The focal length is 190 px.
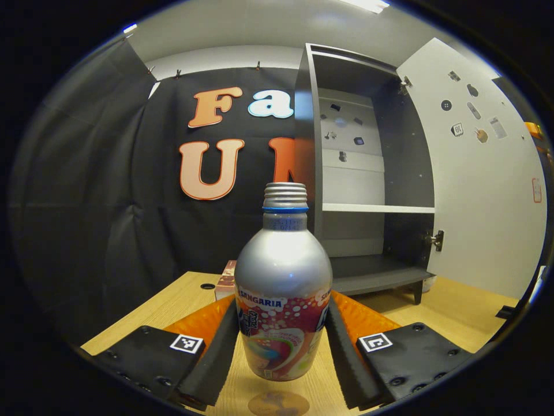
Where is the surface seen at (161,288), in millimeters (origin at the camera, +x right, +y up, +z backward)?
(-623, -486, -763)

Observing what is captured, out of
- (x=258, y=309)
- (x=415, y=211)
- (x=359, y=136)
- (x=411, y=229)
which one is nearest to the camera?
(x=258, y=309)

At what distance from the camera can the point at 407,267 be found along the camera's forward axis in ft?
1.452

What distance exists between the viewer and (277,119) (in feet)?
2.641

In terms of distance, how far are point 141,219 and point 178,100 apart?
0.782 m

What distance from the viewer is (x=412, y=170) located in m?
0.484

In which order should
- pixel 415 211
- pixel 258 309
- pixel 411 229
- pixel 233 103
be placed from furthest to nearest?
pixel 233 103 > pixel 411 229 > pixel 415 211 > pixel 258 309

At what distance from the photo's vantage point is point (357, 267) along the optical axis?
0.505m

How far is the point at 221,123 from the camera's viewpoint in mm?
793

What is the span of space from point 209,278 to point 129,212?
0.546m

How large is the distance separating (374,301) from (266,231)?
60.6cm

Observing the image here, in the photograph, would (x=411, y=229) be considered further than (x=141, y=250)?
No

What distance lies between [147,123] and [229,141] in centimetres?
55.0

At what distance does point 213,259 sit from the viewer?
0.798 m

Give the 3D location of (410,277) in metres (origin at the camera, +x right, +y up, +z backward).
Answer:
(0.362, -0.213, -0.373)

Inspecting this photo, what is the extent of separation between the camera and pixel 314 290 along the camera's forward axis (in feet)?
0.296

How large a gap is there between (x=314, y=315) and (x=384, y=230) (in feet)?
2.248

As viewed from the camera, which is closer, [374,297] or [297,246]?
[297,246]

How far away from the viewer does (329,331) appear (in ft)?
0.298

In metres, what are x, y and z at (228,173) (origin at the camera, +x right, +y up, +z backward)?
(-0.215, 0.175, -0.779)

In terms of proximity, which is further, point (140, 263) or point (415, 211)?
point (140, 263)

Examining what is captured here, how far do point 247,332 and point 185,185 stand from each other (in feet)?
2.688

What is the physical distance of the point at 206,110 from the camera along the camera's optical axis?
0.792 meters
